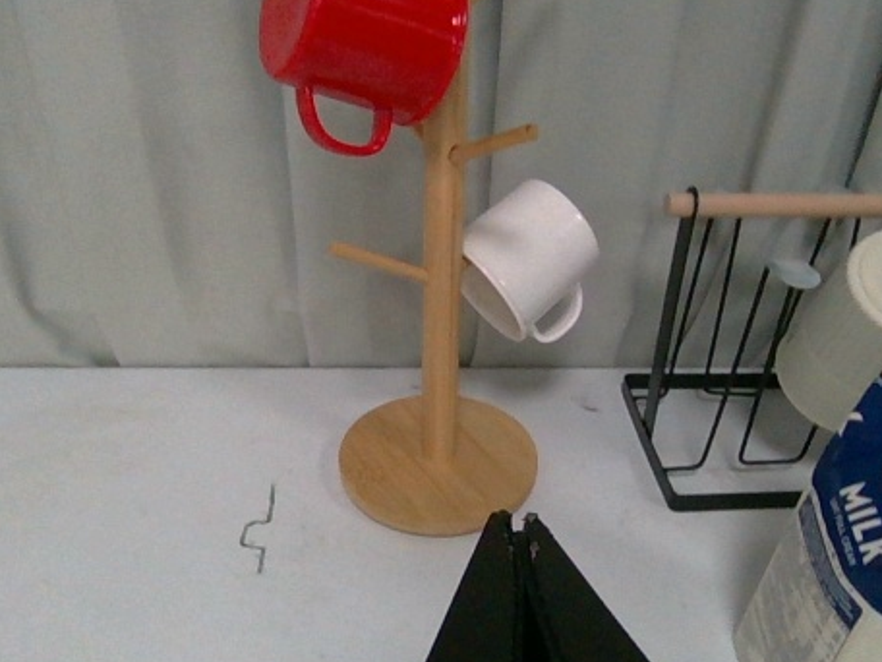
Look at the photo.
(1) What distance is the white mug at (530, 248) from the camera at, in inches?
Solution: 16.6 in.
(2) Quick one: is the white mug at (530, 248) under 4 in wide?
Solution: Yes.
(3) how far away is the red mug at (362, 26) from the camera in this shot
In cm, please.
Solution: 30.5 cm.
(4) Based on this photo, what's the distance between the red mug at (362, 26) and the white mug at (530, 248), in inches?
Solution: 6.3 in.
